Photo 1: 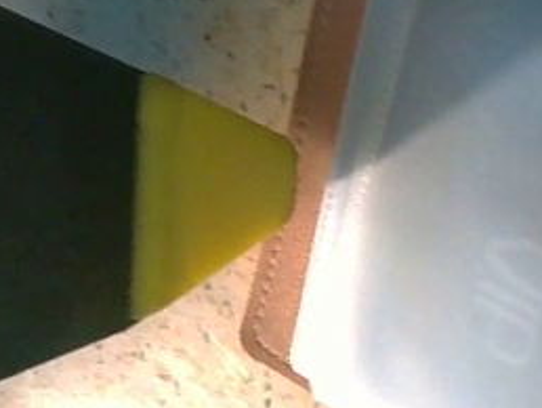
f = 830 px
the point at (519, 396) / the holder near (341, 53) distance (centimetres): 6.4
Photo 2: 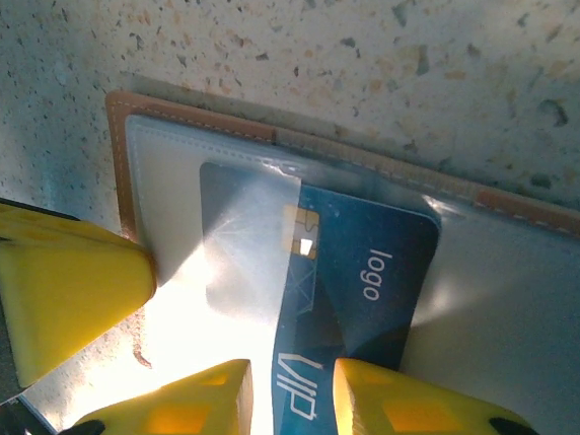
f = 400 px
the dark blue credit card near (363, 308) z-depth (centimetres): 8.2
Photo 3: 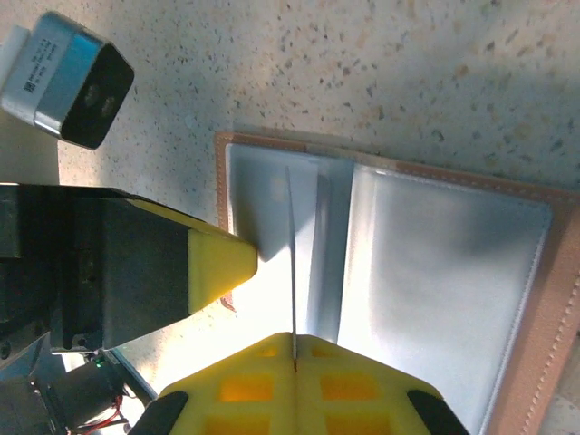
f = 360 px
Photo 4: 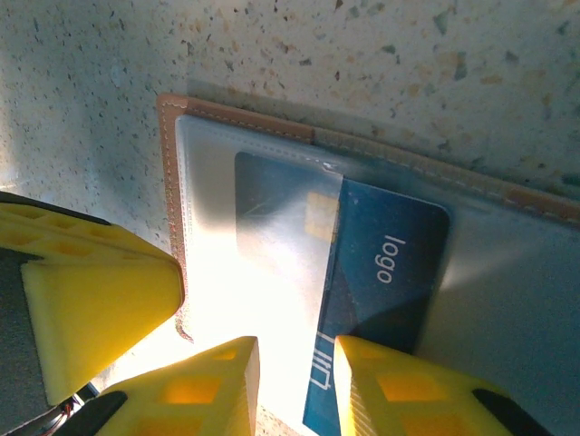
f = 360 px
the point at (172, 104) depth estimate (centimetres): 11.8
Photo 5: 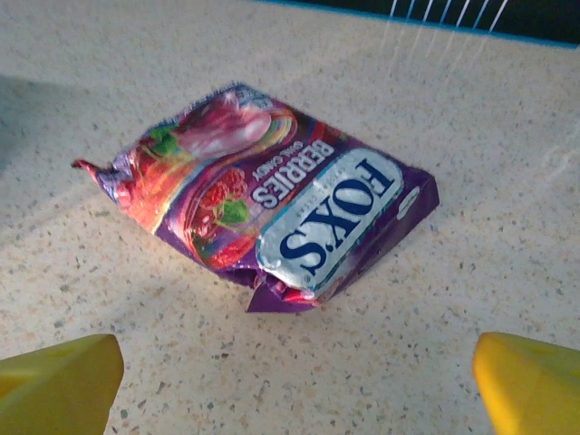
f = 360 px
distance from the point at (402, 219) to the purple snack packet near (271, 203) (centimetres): 7.5
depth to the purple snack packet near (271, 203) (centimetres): 15.3
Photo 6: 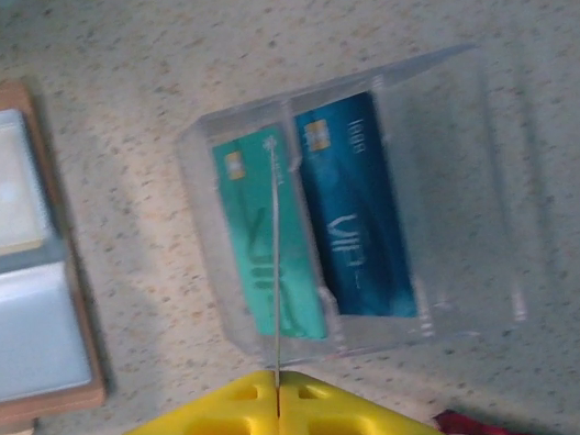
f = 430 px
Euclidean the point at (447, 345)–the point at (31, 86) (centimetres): 24.2
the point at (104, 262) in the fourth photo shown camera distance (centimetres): 8.8
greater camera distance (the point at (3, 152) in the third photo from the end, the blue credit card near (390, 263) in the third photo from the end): point at (3, 152) in the third photo from the end
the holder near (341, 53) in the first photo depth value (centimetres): 14.1
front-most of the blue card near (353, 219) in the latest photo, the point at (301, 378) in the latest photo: point at (301, 378) in the latest photo
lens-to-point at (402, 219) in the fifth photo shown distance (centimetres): 18.5
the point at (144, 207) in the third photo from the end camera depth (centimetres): 15.5
